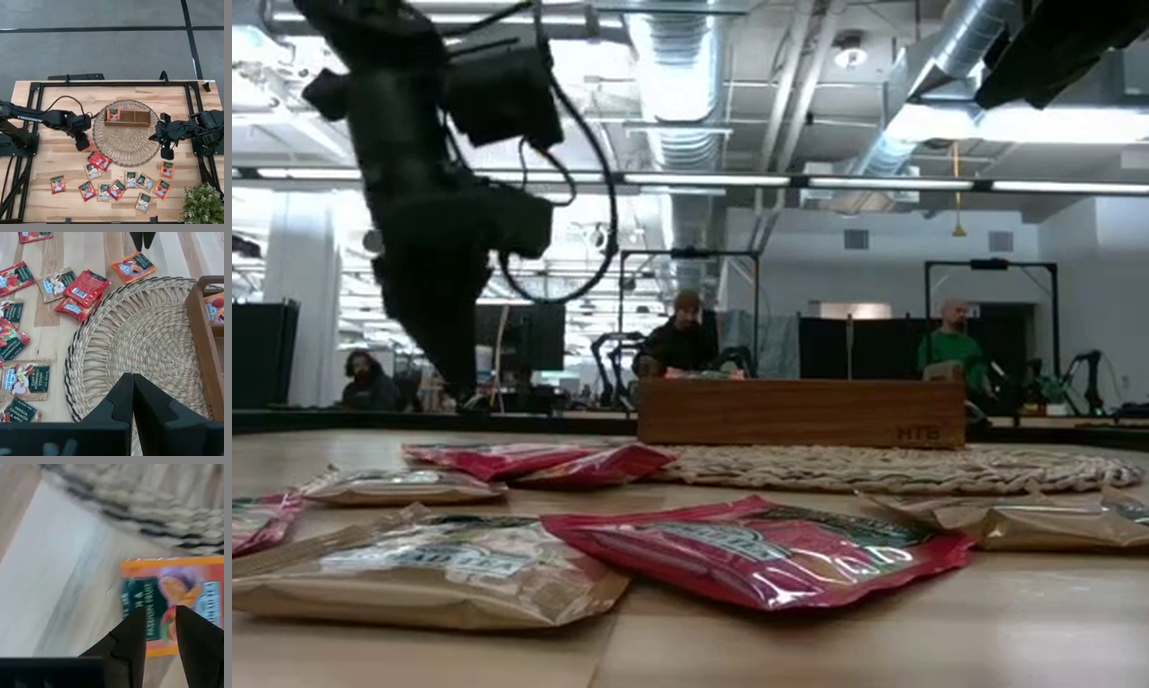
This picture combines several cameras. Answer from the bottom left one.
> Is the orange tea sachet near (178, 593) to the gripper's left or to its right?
right
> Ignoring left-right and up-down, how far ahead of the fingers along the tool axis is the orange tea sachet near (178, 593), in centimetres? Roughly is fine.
4
